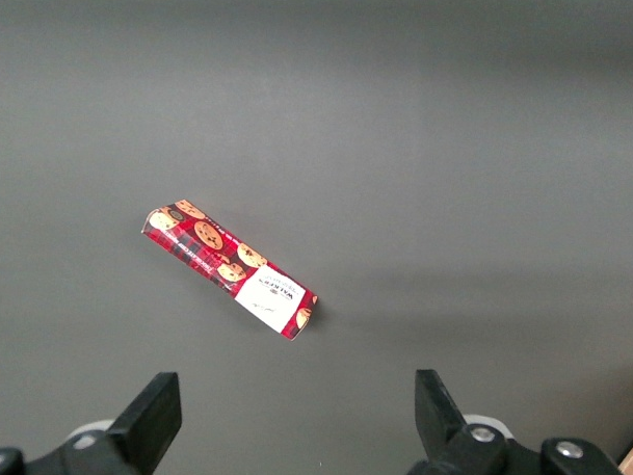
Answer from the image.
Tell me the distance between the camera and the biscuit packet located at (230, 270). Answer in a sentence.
The biscuit packet located at (230, 270) sits about 49.4 cm away.
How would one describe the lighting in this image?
Rather dim, with soft shadows
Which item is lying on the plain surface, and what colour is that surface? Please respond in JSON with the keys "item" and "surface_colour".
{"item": "red packet with cookie pictures", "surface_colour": "grey"}
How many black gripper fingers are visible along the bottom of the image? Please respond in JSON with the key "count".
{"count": 2}
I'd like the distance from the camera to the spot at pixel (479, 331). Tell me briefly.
Roughly 56.5 cm.
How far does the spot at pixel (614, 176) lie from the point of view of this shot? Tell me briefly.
Maybe 52.8 cm.
